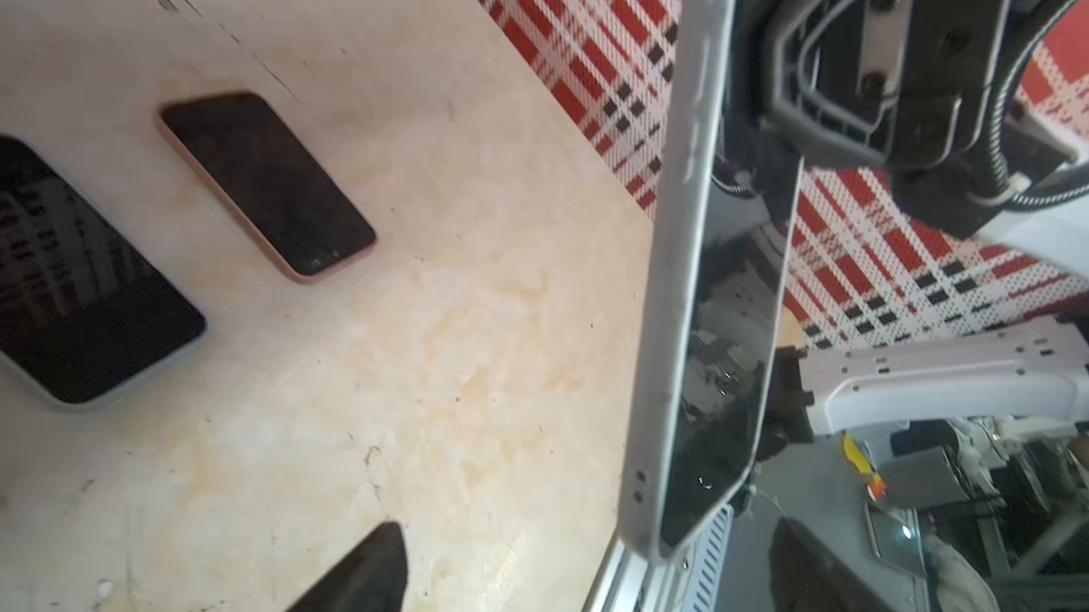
**Suppose a caption reads 'the pink-rimmed slab at pixel 269,184 appears on the right side of the phone at pixel 698,318'. Is the caption correct?**
no

**To separate the pink-rimmed slab at pixel 269,184 from the phone at pixel 698,318 by inserting the gripper between them, on which side of the phone at pixel 698,318 does it enter in the image, left or right?**
left

